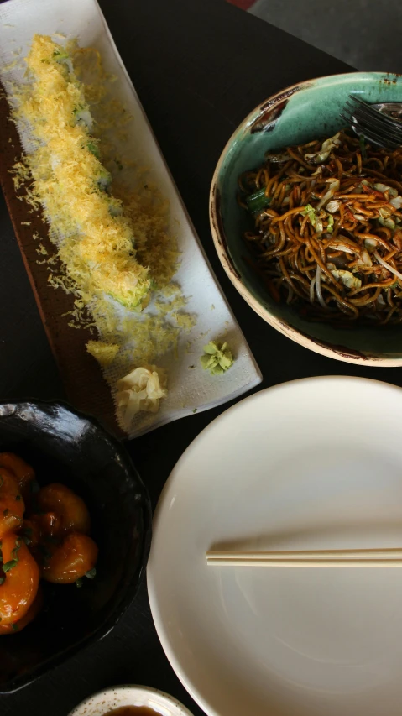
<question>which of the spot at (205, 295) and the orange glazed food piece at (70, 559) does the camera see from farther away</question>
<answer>The spot at (205, 295).</answer>
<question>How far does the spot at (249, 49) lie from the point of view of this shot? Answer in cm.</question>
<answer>68.3 cm.</answer>
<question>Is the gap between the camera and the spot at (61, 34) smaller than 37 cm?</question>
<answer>No.</answer>
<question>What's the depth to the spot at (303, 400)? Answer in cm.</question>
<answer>58.0 cm.</answer>
